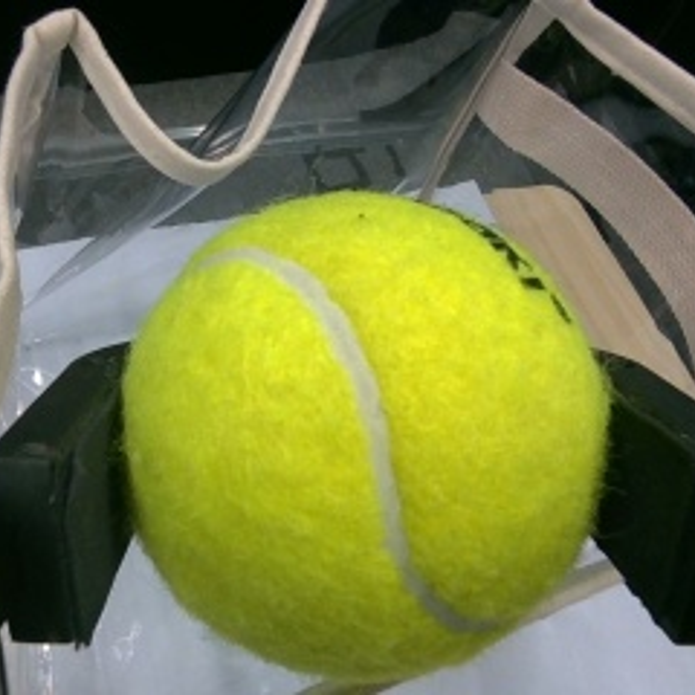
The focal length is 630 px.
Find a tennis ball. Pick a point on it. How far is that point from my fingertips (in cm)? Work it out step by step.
Where the fingertips would meet: at (347, 383), depth ≈ 11.2 cm
Tennis ball: at (363, 383), depth ≈ 6.4 cm
Ahead = object depth − fingertip depth = 6.4 − 11.2 = -4.8 cm
Right of the fingertips ≈ -0.2 cm
Down from the fingertips ≈ -0.3 cm
Distance = √(ahead² + right² + down²) = √((-4.8)² + (-0.2)² + (-0.3)²) = 4.8 cm
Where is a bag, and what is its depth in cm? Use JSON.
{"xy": [505, 108], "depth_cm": 24.3}
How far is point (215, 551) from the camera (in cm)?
7.0
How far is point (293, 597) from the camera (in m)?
0.068
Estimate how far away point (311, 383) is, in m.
0.065
